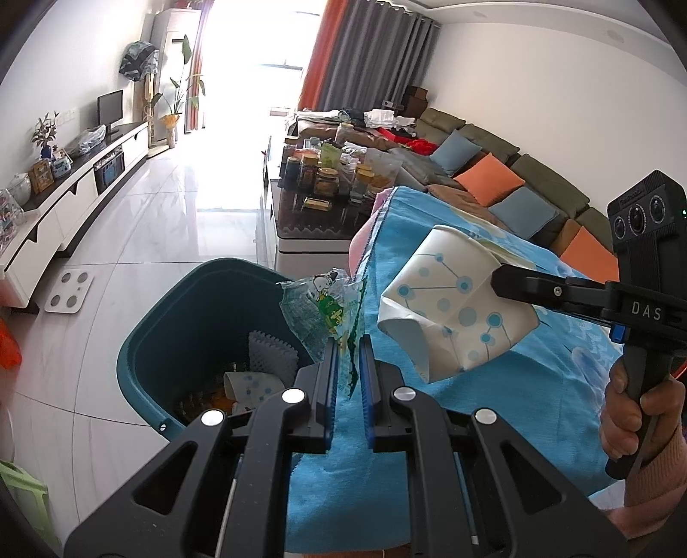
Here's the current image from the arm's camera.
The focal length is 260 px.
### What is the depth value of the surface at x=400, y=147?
approximately 1887mm

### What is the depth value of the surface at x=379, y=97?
approximately 2449mm

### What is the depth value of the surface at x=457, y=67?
approximately 1849mm

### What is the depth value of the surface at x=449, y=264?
approximately 126mm

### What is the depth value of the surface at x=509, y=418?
approximately 131mm

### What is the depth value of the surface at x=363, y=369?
approximately 92mm

